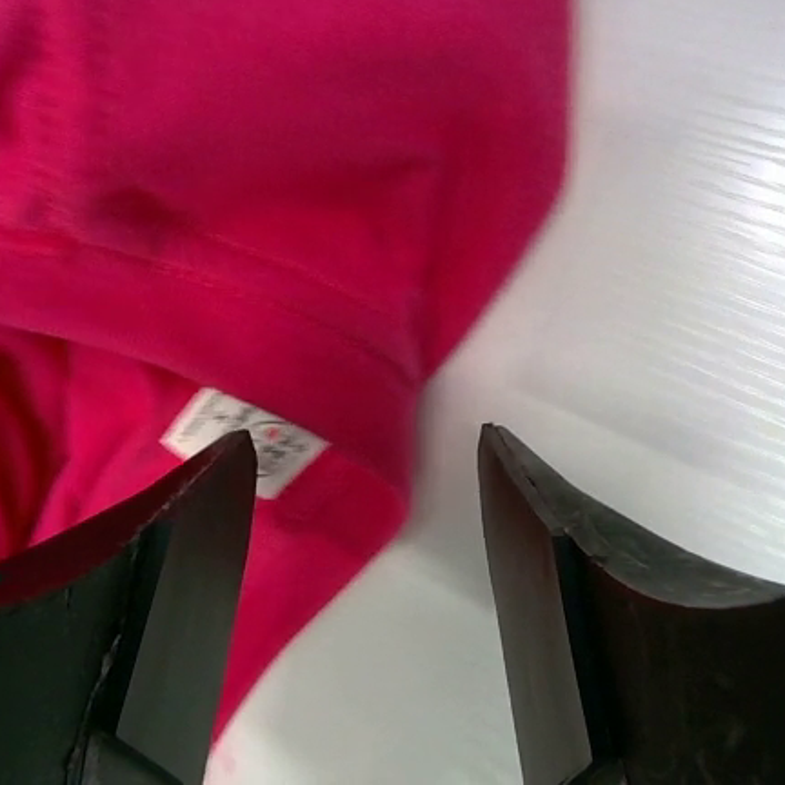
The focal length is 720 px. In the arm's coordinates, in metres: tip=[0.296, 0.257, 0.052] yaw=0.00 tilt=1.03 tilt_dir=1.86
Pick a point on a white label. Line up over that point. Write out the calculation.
White label: at (215, 413)
Going straight down, the gripper lands at: (398, 444)
Gap right in the picture ~ -0.040 m
Gap up in the picture ~ 0.007 m
Picture right, in the arm's axes = (cos(yaw), sin(yaw)) = (cos(0.00), sin(0.00)) = (1.000, 0.000)
Picture up, in the arm's axes = (-sin(yaw), cos(yaw)) = (0.000, 1.000)
Move = gap right * picture right + gap up * picture up = -0.040 * (1.000, 0.000) + 0.007 * (0.000, 1.000) = (-0.040, 0.007) m
Goal = tip + move = (0.296, 0.257) + (-0.040, 0.007) = (0.256, 0.264) m
Length of the move = sqrt((-0.040)**2 + 0.007**2) = 0.041 m
Already lined up (within 0.02 m)? 0.041 >= 0.02, so no
